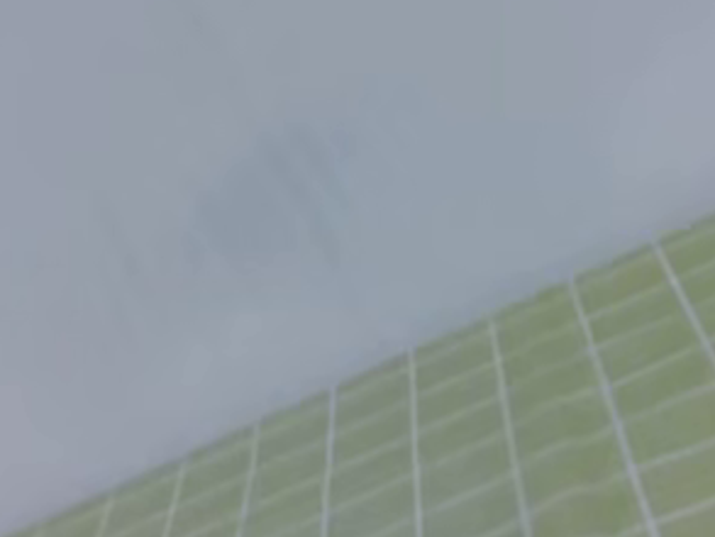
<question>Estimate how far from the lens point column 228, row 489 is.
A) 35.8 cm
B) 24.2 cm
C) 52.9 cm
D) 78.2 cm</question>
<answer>D</answer>
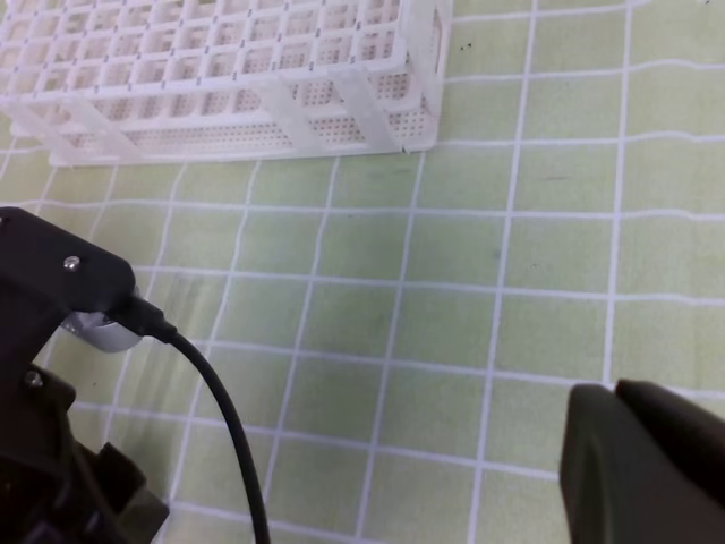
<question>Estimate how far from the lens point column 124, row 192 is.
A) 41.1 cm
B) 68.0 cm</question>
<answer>A</answer>
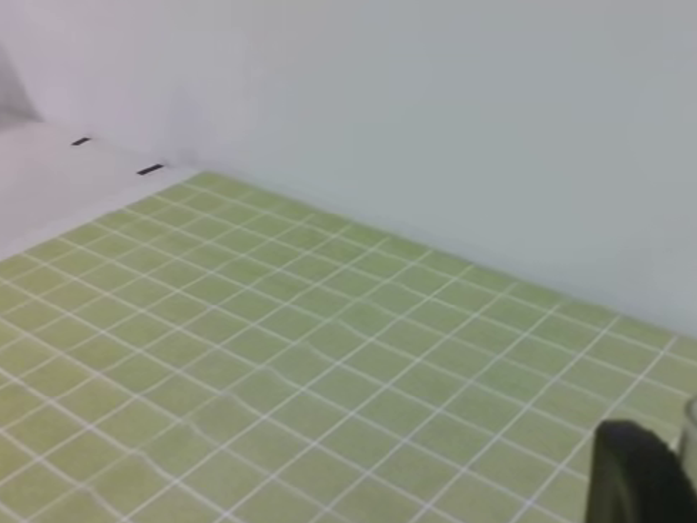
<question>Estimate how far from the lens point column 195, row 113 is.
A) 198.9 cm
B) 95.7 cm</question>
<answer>B</answer>
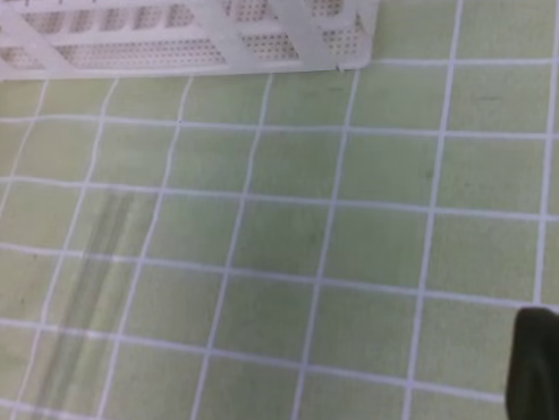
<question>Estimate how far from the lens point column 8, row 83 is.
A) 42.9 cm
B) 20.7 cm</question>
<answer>A</answer>
